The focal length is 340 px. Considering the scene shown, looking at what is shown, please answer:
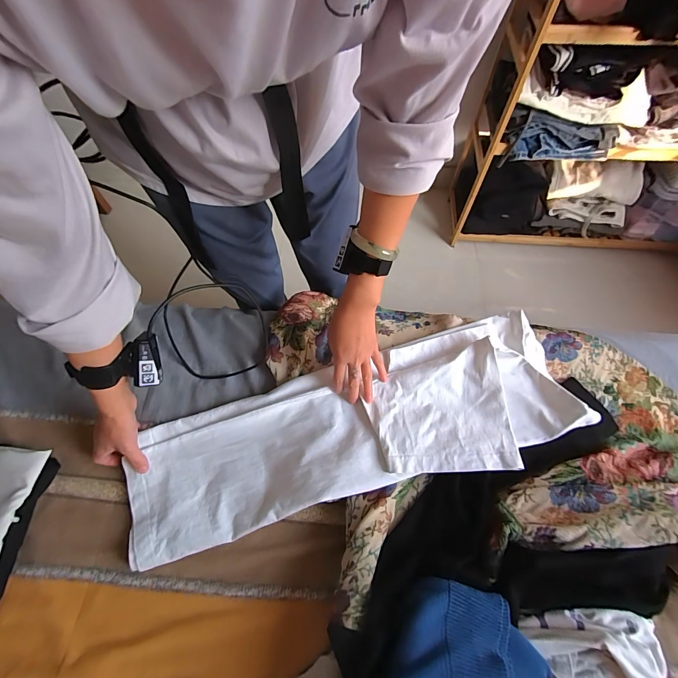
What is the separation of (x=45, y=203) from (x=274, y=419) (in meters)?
0.410

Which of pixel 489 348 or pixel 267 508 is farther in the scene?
pixel 489 348

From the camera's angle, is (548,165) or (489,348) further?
(548,165)

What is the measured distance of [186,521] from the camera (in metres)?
0.498

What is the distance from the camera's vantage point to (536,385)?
543mm

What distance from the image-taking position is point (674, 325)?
47.88 inches

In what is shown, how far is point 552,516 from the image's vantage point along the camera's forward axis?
0.456 metres

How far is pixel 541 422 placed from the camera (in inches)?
20.30

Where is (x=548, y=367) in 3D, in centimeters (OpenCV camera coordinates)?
(37.2, 5.1, 60.8)

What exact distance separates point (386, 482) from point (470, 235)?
1.207 meters

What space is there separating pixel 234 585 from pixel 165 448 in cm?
23.3

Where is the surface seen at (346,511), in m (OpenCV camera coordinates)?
(0.011, 0.255, 0.493)

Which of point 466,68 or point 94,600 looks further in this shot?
point 94,600

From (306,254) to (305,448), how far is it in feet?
1.241

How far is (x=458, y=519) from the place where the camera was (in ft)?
1.503

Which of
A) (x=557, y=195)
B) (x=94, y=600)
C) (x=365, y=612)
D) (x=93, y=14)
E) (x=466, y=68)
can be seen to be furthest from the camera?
(x=557, y=195)

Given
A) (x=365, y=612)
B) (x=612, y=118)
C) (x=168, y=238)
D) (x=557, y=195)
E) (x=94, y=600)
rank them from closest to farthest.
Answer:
(x=365, y=612)
(x=94, y=600)
(x=168, y=238)
(x=612, y=118)
(x=557, y=195)

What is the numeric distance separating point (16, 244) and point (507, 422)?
2.003 feet

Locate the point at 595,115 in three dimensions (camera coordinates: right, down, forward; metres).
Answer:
(0.712, -0.619, 0.963)

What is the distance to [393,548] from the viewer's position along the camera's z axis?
45.2 cm

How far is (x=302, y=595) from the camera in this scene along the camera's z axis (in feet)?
1.547

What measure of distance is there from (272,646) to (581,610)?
15.88 inches

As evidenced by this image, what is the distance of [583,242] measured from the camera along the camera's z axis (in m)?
1.440
